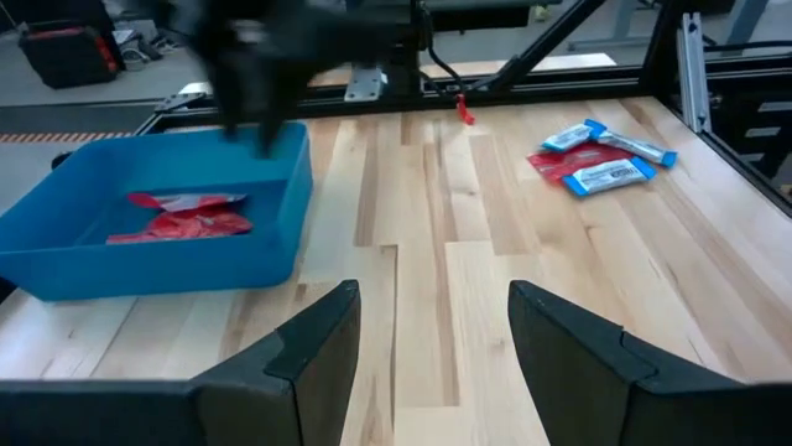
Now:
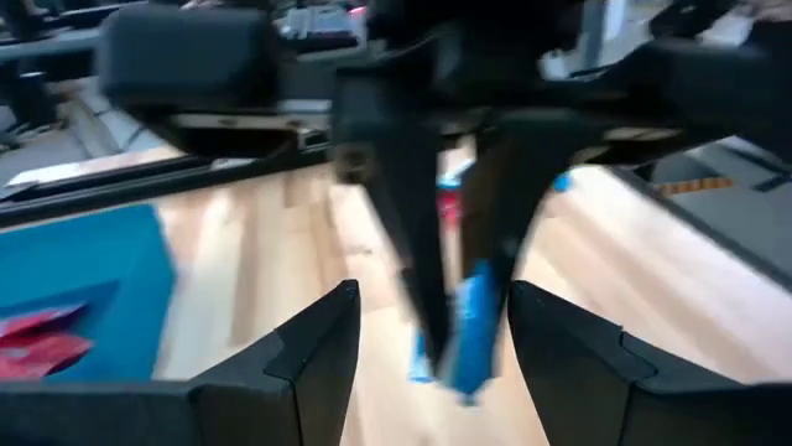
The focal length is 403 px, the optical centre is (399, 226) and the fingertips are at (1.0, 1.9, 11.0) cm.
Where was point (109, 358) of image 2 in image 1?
[265, 238]
